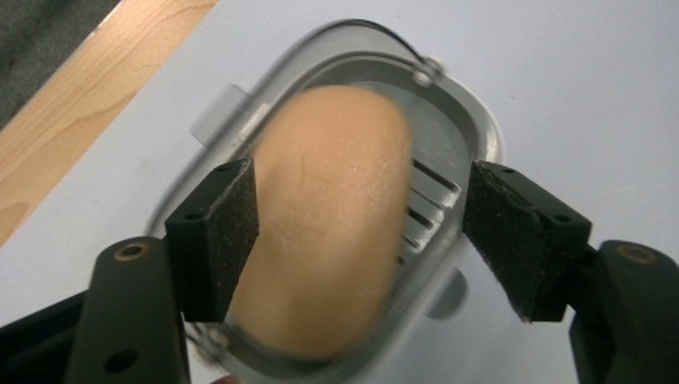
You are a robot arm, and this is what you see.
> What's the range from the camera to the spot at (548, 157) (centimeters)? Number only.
16.9
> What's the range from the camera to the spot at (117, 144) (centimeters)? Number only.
17.7
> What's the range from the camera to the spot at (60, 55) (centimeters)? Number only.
82.6
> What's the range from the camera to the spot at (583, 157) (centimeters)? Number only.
16.8
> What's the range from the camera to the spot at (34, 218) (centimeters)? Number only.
17.2
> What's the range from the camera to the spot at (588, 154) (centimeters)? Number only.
16.8
